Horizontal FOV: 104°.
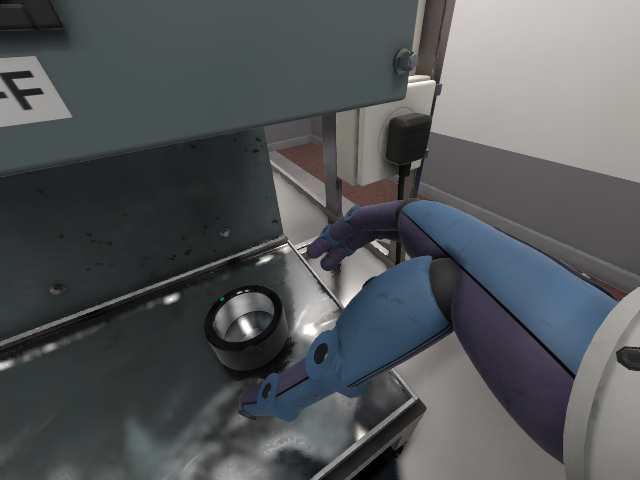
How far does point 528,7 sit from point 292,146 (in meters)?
2.609

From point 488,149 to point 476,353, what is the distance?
6.257ft

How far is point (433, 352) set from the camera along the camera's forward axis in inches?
11.36

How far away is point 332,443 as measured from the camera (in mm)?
170

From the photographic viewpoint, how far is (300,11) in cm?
6.1

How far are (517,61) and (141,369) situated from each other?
1.910 m

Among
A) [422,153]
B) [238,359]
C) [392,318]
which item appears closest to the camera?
[392,318]

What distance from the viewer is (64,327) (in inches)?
10.38

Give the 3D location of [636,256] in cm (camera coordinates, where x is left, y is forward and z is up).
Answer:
(-148.7, 116.8, -7.8)

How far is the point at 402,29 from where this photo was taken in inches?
3.00

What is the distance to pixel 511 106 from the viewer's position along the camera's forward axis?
1.383 m

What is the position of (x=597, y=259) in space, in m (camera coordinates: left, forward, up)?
(-1.435, 1.286, -0.101)

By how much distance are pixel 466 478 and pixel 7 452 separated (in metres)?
0.347

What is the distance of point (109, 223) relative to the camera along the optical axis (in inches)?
9.18

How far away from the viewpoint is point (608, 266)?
4.120ft

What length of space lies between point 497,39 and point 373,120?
1735 millimetres

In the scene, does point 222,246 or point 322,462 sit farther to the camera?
point 222,246

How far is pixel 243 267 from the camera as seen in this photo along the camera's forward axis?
0.316 meters

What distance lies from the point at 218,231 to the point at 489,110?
71.26 inches

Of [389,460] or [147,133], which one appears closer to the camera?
[147,133]

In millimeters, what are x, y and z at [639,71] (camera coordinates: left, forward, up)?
(-1265, 984, 667)

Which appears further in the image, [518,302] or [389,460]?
[389,460]

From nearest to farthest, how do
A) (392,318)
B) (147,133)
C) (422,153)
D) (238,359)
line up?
1. (147,133)
2. (392,318)
3. (238,359)
4. (422,153)
